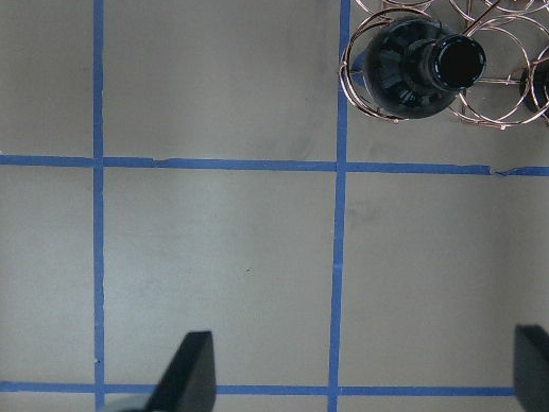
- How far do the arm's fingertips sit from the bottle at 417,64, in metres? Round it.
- Approx. 0.17 metres
